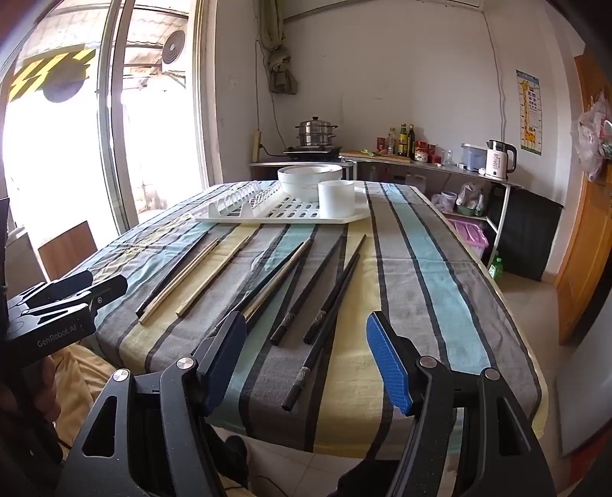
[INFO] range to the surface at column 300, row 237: 14.7 inches
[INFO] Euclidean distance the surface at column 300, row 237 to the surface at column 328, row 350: 8.7 inches
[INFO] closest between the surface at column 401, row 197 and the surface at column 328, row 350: The surface at column 328, row 350
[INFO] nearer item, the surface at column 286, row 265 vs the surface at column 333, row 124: The surface at column 286, row 265
